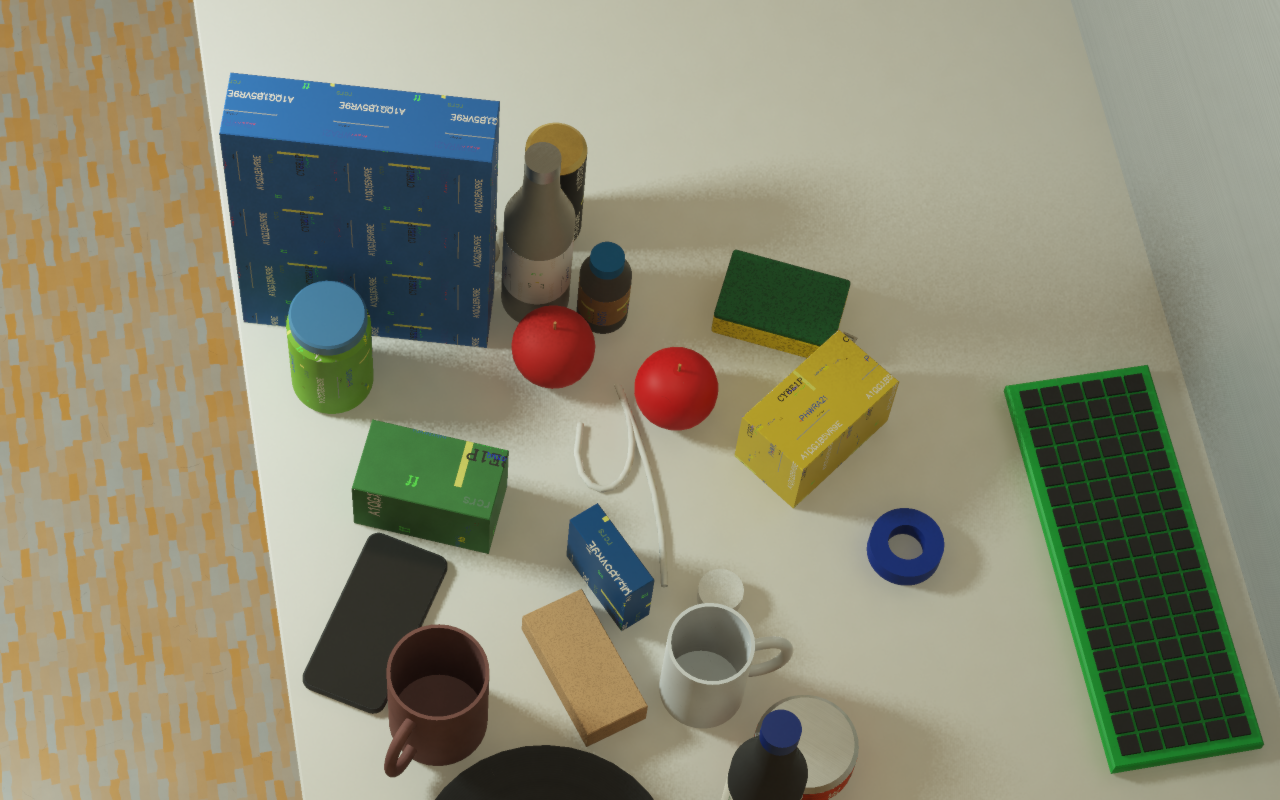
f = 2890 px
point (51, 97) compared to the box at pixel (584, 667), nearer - The box at pixel (584, 667).
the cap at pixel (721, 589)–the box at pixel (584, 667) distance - 0.14 meters.
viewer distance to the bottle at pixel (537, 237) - 2.40 meters.
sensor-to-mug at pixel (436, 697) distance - 2.36 meters.
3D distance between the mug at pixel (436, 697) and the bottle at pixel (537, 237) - 0.39 meters.
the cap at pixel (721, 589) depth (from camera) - 2.41 meters.
